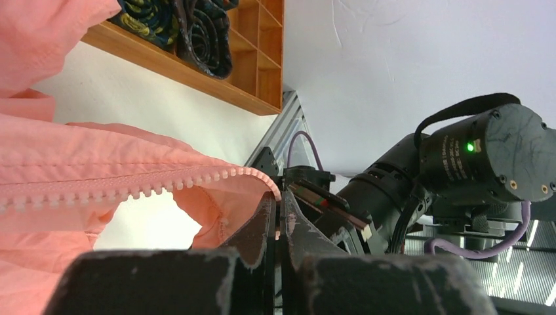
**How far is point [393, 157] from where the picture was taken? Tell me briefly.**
From the viewpoint of this photo, point [393, 157] is 23.0 centimeters away.

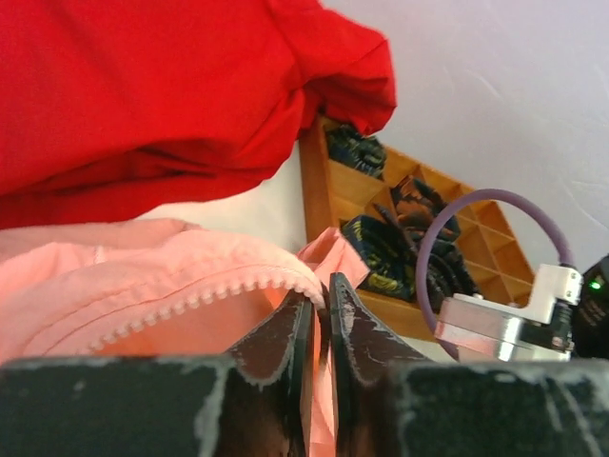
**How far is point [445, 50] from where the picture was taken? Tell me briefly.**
From the viewpoint of this photo, point [445, 50] is 62.5 centimeters away.

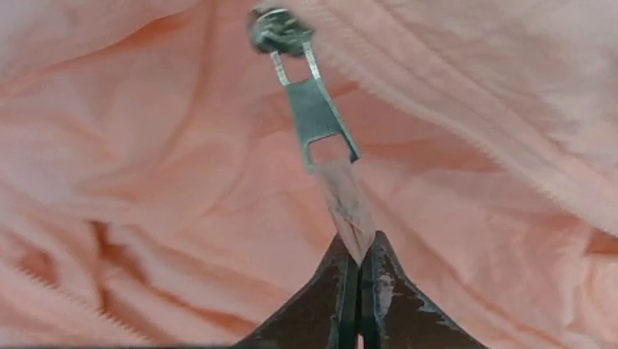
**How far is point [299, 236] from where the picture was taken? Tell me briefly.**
From the viewpoint of this photo, point [299, 236] is 25.8 centimeters away.

